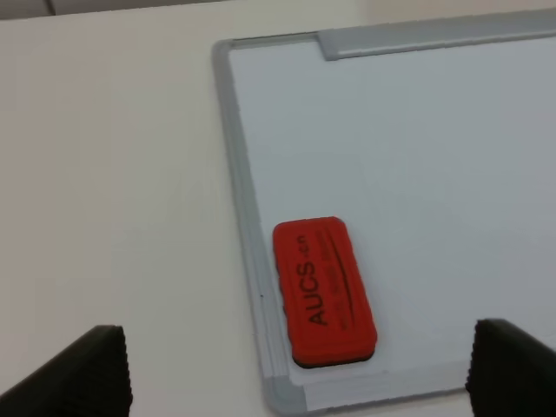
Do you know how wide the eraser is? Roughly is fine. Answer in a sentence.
The breadth of the eraser is about 6 centimetres.
